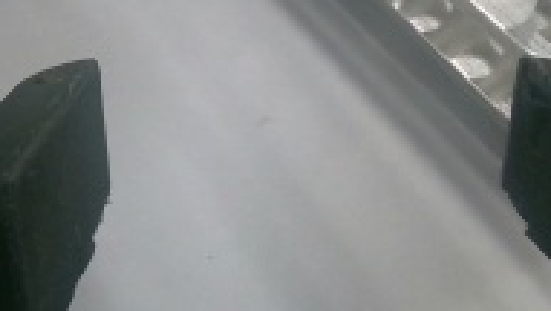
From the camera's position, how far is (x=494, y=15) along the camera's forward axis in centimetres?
15.0

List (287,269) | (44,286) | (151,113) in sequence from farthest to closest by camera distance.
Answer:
(151,113), (287,269), (44,286)

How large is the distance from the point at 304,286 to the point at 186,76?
0.075 m

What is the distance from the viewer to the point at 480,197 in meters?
0.176

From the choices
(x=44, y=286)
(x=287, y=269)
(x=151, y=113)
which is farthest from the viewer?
(x=151, y=113)

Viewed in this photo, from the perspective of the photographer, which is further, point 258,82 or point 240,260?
point 258,82

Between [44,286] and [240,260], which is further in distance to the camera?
[240,260]

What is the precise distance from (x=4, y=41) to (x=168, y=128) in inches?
2.69

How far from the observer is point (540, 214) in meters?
0.097

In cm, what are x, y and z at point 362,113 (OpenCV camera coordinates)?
(2.6, -1.3, 18.7)

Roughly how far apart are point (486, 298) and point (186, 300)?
79mm

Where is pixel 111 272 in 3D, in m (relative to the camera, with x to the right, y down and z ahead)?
(-0.046, 0.032, 0.175)

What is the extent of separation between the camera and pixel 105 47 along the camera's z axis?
0.203 m

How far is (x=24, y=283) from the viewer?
2.88 inches

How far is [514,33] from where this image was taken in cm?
14.7

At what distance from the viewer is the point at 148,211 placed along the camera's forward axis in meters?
0.181

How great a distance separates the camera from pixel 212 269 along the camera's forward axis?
6.82 inches

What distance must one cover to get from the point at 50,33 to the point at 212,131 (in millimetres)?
68

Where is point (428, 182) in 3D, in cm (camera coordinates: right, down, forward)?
(4.3, 0.7, 17.8)

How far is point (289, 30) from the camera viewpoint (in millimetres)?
200

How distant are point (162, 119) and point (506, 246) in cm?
10.4

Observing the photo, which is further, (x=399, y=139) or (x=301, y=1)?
(x=301, y=1)

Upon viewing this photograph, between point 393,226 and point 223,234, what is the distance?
0.154 feet
